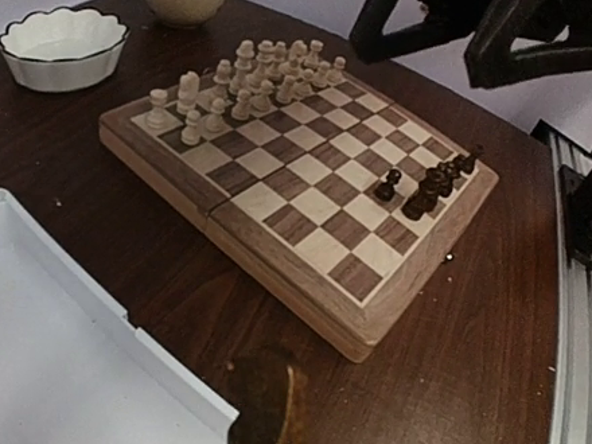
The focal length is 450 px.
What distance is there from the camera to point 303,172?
0.364 m

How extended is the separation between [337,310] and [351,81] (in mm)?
316

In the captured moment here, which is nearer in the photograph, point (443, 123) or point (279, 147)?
point (279, 147)

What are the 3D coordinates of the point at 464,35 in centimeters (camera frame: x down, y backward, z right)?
(-9.6, -21.0, 8.8)

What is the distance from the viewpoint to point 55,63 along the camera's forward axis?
363mm

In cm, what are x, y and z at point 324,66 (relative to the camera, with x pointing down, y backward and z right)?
(-16.4, -46.0, 3.2)

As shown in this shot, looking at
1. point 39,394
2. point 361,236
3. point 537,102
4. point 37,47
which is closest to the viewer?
point 39,394

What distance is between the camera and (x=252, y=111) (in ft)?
1.342

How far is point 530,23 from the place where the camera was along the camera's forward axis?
0.553ft

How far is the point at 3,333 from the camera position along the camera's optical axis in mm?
227

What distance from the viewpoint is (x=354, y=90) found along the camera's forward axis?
0.490 metres

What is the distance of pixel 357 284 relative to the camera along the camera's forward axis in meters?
0.300

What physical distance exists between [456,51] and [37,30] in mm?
573

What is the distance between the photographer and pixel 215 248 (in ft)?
1.055

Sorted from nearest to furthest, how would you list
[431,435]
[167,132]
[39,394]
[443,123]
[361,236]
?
[39,394] < [431,435] < [361,236] < [167,132] < [443,123]

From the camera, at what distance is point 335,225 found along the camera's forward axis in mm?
333

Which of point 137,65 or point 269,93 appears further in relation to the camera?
point 137,65

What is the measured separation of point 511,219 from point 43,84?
500 millimetres

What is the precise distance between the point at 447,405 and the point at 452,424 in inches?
0.55

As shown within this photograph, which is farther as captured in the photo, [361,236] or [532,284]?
[532,284]

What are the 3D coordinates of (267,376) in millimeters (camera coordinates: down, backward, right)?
(30, -86, -6)

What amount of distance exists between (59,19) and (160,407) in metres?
0.447

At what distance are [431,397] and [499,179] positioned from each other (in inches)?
12.40
